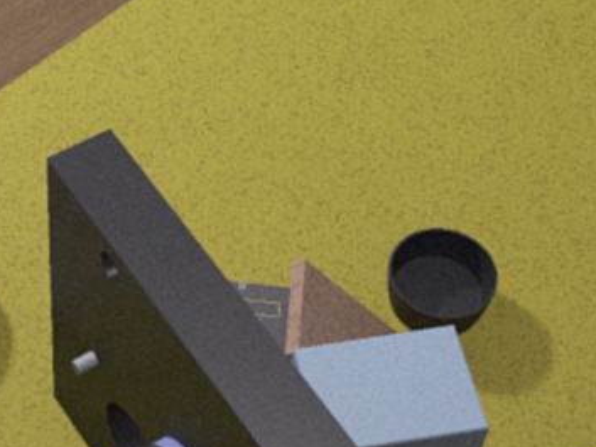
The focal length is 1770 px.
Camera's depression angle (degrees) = 53
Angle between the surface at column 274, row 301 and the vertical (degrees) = 90
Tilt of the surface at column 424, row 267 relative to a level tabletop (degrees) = 1
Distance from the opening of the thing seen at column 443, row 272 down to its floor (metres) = 0.020
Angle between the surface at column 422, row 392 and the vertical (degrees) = 90
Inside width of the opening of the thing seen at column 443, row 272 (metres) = 0.054
